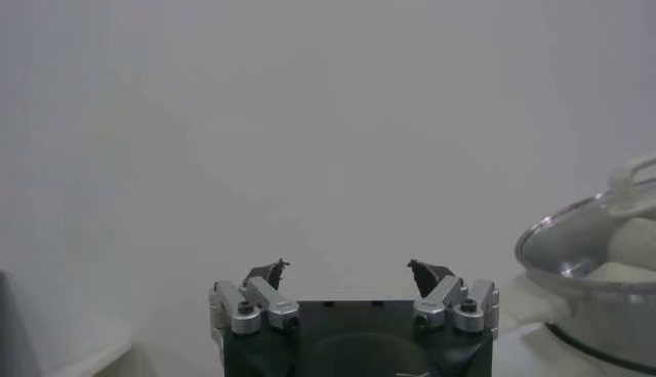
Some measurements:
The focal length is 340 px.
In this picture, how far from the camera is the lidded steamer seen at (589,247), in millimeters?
approx. 419 mm

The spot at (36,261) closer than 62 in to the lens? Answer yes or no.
yes

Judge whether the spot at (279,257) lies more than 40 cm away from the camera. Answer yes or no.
yes

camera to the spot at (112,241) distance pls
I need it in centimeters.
approx. 63.2 cm

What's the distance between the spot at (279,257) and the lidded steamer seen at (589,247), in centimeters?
approx. 47.5 cm

